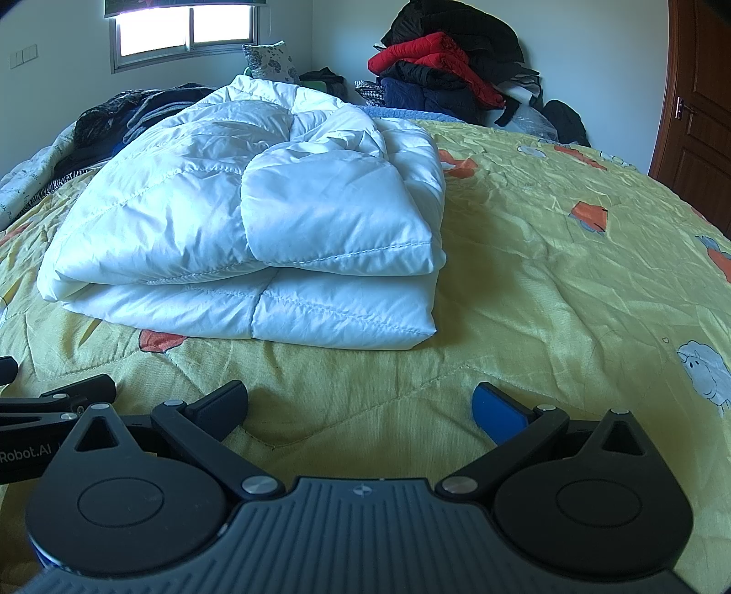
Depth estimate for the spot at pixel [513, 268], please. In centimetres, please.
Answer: 22.3 cm
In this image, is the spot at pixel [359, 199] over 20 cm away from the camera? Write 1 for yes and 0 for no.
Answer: 0
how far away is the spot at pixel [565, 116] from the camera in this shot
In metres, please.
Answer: 1.500 m
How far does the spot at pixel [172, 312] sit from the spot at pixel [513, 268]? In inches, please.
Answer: 8.6 in
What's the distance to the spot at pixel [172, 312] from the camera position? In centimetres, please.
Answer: 16.1 cm
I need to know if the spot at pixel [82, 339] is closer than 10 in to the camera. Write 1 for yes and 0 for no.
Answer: 1
